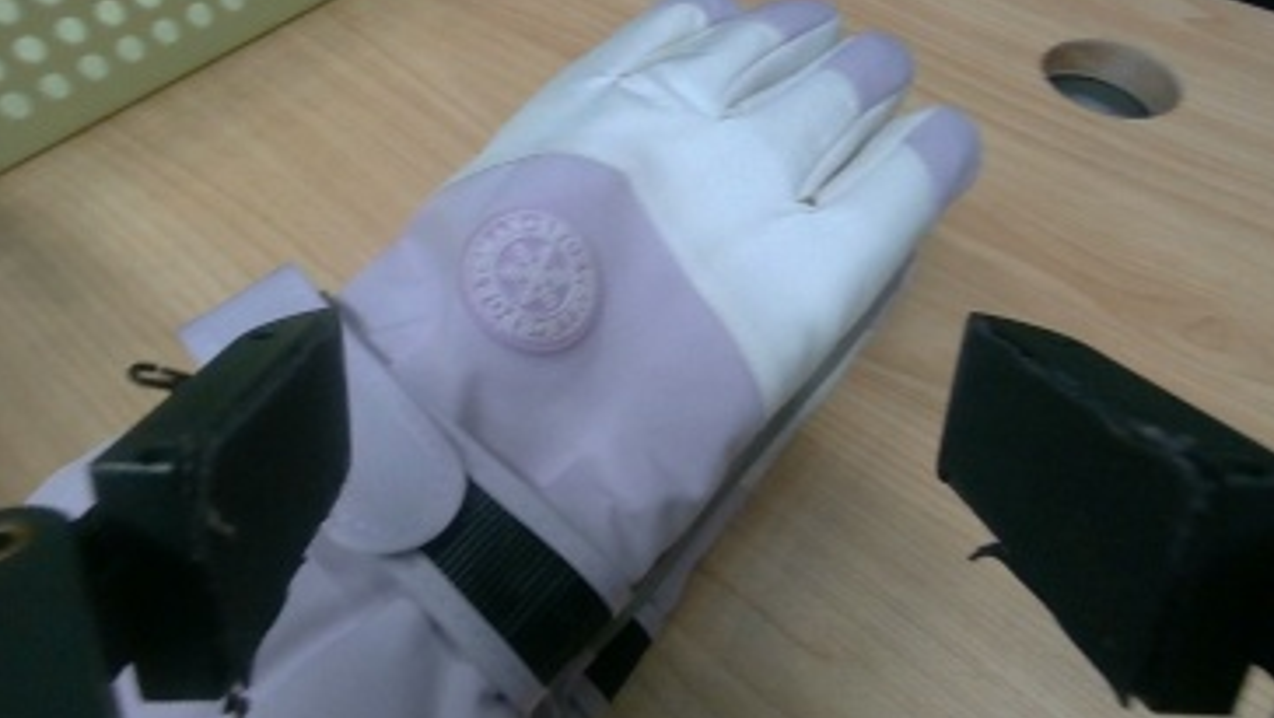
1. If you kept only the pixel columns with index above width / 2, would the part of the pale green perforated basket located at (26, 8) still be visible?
no
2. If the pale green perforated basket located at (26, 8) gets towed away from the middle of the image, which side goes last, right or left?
right
